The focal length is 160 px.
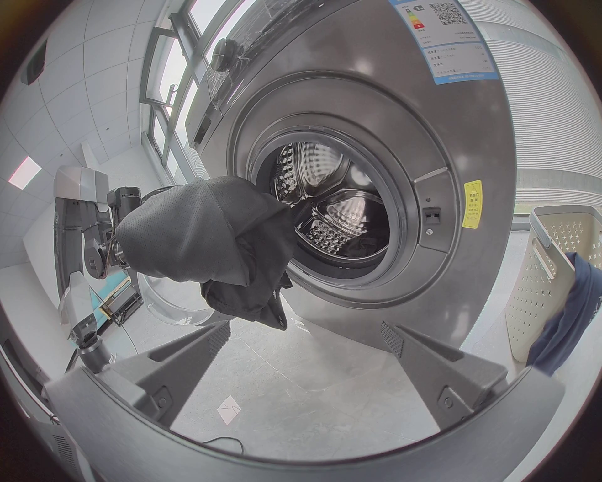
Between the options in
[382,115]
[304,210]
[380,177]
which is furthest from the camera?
[304,210]

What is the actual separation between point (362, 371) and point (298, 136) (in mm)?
606

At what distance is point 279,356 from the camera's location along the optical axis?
547mm

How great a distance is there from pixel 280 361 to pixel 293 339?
10.3 centimetres

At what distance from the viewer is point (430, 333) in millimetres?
253

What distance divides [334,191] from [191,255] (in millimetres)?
513

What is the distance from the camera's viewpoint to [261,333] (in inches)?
26.79

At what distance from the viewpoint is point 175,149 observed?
1.95 m

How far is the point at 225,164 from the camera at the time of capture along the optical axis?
0.33 m

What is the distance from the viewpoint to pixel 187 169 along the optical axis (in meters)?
2.10

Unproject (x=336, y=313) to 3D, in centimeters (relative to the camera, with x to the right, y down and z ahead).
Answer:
(9.9, 21.1, 43.6)

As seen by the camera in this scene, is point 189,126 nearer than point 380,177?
No

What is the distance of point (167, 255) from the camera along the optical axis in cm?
11.6

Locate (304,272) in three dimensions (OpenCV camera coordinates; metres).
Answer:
(0.007, 0.082, 0.404)

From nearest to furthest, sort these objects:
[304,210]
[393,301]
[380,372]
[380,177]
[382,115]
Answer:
[382,115] → [380,177] → [393,301] → [380,372] → [304,210]

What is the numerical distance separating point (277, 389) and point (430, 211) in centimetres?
65.0

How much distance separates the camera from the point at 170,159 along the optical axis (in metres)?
2.37

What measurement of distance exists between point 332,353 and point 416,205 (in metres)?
0.54

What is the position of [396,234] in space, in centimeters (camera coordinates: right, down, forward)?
(12.8, -0.8, 20.1)

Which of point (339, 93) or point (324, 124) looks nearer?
point (339, 93)

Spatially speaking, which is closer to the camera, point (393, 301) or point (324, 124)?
point (324, 124)

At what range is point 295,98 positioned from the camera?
0.545ft

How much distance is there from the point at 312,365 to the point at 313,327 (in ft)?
0.52
